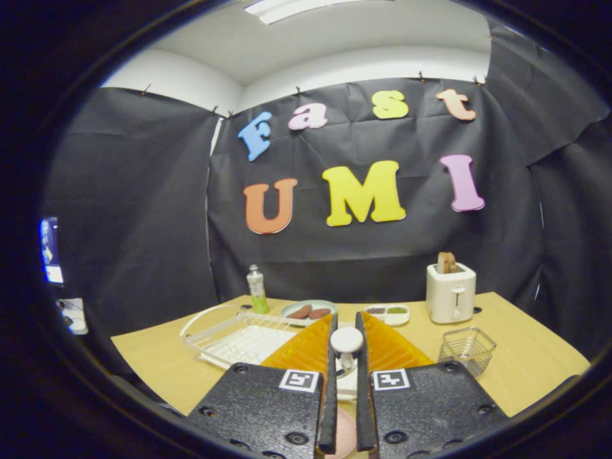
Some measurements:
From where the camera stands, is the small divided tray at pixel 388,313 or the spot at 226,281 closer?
the small divided tray at pixel 388,313

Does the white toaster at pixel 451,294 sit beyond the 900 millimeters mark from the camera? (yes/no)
no

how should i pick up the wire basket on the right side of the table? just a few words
grip it gently by the rim

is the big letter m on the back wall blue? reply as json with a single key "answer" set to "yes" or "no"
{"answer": "no"}

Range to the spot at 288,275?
around 965 millimeters

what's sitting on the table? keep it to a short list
toaster with bread, bottle, white rack, plate of brown food, divided dish, wire basket

